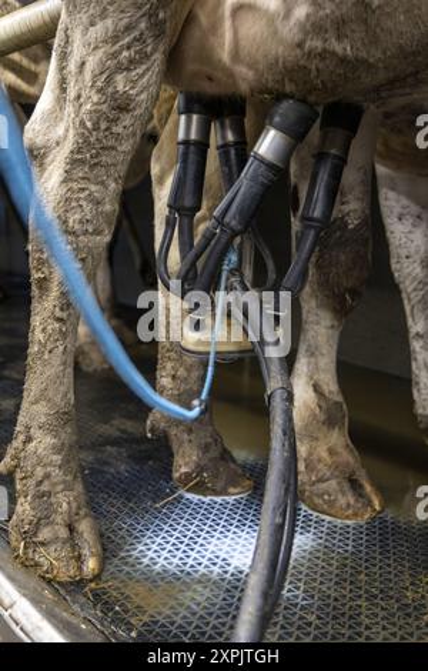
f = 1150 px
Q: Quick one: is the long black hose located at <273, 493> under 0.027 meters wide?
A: Nope
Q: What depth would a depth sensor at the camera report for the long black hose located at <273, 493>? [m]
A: Around 1.70 meters
